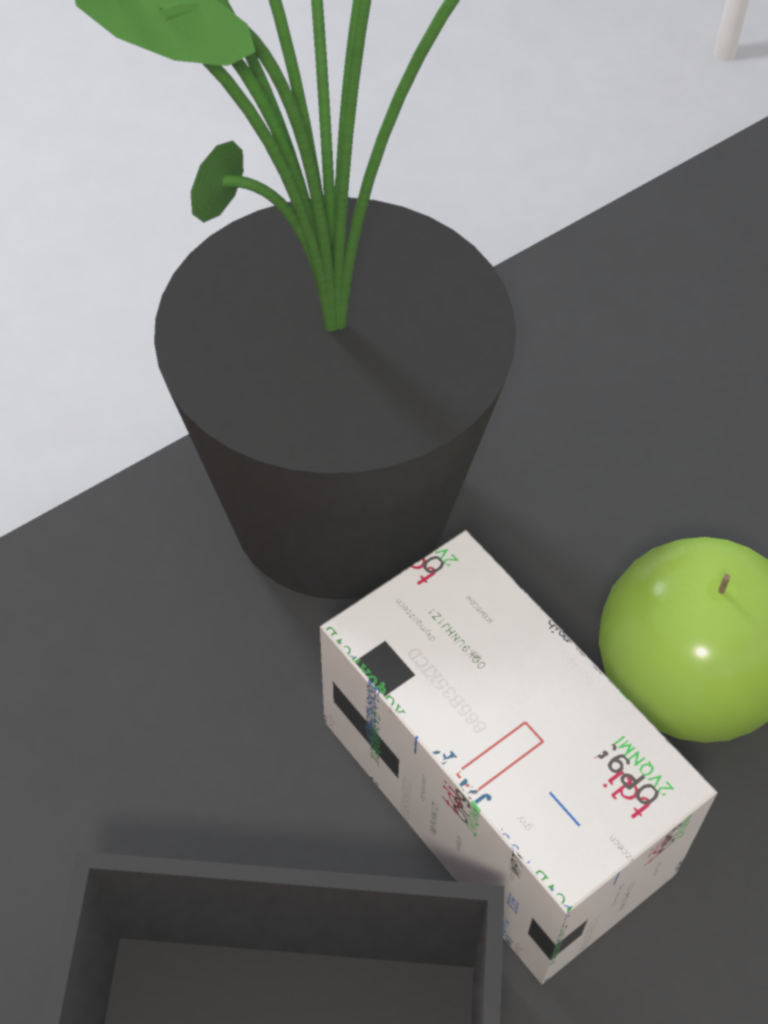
> Estimate the true distance between the point at 475,241 and the box at 509,750. (Unit: centimetres)
127.3
> Give an estimate of the distance between the point at 140,302 and the point at 231,397. (Unit: centimetres)
115.7
> Report the depth value at the point at 163,390. (Unit: centimetres)
157.9
> 60 cm — is the box at 509,750 closer than that to the camera? Return a boolean.
True
> Along the viewing direction, how far away is the point at 233,739? (Unit: centimetres)
58.5
> Of the point at 231,397 and the point at 168,403, is the latter farther from the camera? Return a boolean.
True
> Can you tell how far the point at 475,241 is from the camera? (Unit: centimetres)
170.6
